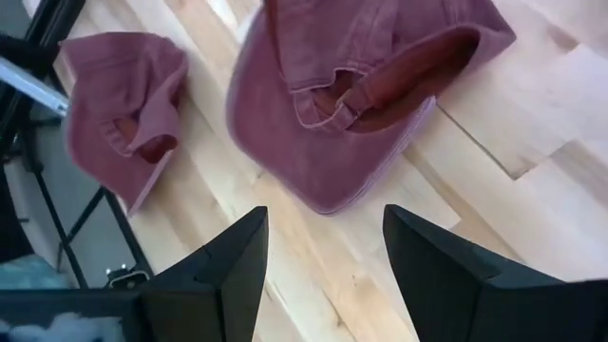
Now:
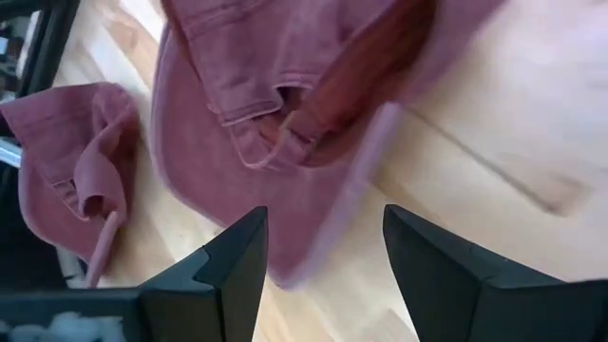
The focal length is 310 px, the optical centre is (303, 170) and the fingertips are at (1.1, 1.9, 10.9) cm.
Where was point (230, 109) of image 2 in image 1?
[296, 80]
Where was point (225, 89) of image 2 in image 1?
[296, 64]
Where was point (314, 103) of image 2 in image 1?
[368, 86]
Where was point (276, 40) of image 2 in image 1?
[341, 34]
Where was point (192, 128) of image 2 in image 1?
[261, 90]
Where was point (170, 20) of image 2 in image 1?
[266, 5]
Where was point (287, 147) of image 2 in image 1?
[340, 116]
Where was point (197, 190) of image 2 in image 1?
[252, 140]
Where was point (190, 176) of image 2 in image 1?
[249, 128]
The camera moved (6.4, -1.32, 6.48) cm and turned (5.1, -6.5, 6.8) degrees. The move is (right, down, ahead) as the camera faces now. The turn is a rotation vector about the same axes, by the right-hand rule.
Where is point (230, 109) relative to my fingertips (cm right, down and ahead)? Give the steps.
In image 1: (296, 80)
Lens distortion: small
With the camera's turn undone = (296, 80) rotated by (-5.1, 6.5, -6.8) degrees = (322, 108)
Shift in x = 322 - 230 = 92 px
Pixels from centre = 322 - 303 = 19 px
Depth = (focal length * move right - pixels from centre * move ahead) / shift = (310 * 6.4 - 19 * 6.48) / 92 = (1984 - 123.12) / 92 = 1860.88 / 92 = 20.2 cm
Right of the camera = (x - centre x) * depth / focal length = (230 - 303) * 20.2 / 310 = -4.8 cm
Down from the camera = (y - centre y) * depth / focal length = (109 - 170) * 20.2 / 310 = -4.0 cm
From the fingertips = (right, down, depth) - fingertips = (-4.8, -4.0, 20.2) - (1.1, 1.9, 10.9) = (-5.9, -5.9, 9.3) cm
Is that point where the fingertips would close? no
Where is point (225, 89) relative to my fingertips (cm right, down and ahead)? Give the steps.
In image 1: (296, 64)
Lens distortion: small
With the camera's turn undone = (296, 64) rotated by (-5.1, 6.5, -6.8) degrees = (320, 93)
Shift in x = 320 - 225 = 95 px
Pixels from centre = 320 - 303 = 17 px
Depth = (focal length * move right - pixels from centre * move ahead) / shift = (310 * 6.4 - 17 * 6.48) / 95 = (1984 - 110.16) / 95 = 1873.84 / 95 = 19.7 cm
Right of the camera = (x - centre x) * depth / focal length = (225 - 303) * 19.7 / 310 = -5.0 cm
Down from the camera = (y - centre y) * depth / focal length = (89 - 170) * 19.7 / 310 = -5.1 cm
From the fingertips = (right, down, depth) - fingertips = (-5.0, -5.1, 19.7) - (1.1, 1.9, 10.9) = (-6.1, -7.0, 8.8) cm
Is that point where the fingertips would close? no
